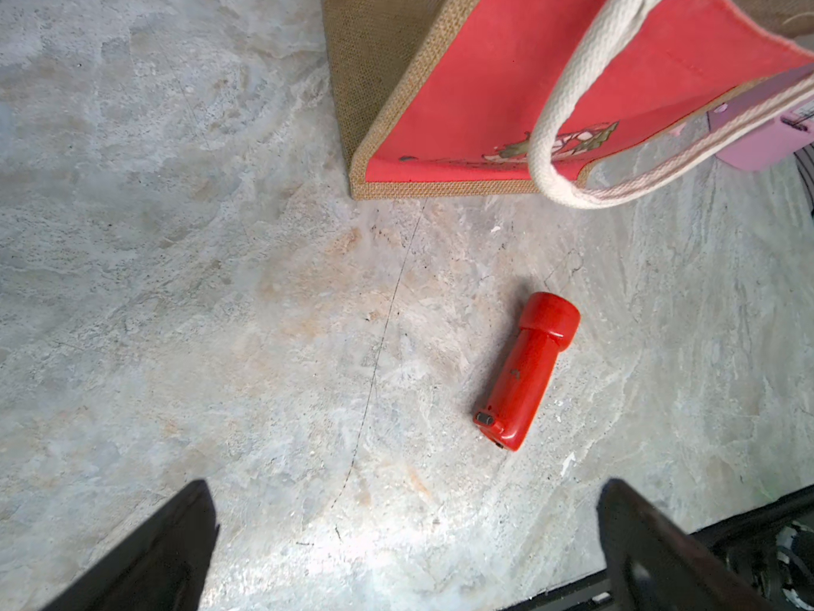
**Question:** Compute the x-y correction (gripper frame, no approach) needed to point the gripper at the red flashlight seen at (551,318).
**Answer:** Go 11.9 centimetres right and 9.1 centimetres down.

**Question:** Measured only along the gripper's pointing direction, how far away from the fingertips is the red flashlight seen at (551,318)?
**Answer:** About 20.6 centimetres along the axis.

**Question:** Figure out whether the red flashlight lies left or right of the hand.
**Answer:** Right.

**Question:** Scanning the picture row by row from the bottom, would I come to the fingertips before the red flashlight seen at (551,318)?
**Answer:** Yes.

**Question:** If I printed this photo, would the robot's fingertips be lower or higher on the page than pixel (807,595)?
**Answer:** In the photo, the robot's fingertips appear higher than pixel (807,595).

